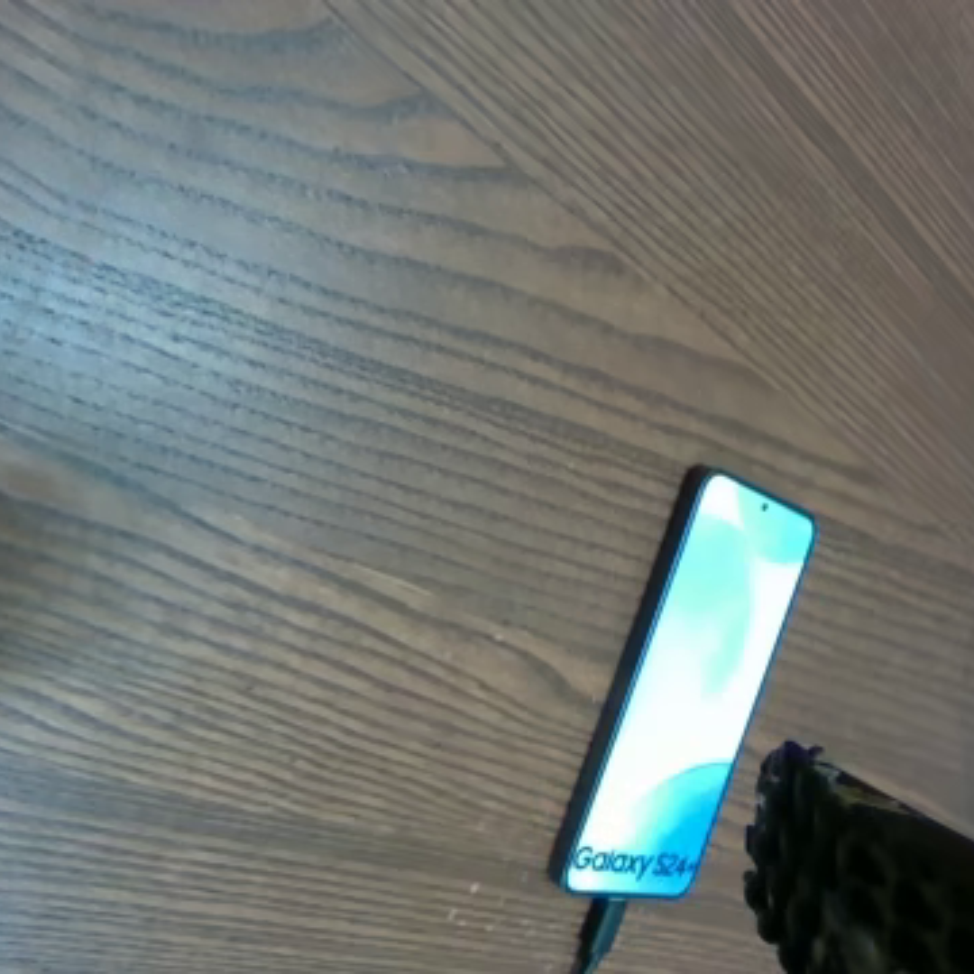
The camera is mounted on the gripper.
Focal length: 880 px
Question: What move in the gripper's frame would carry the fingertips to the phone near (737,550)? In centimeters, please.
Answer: 13.7 centimetres to the right, 8.6 centimetres down, 20.3 centimetres forward.

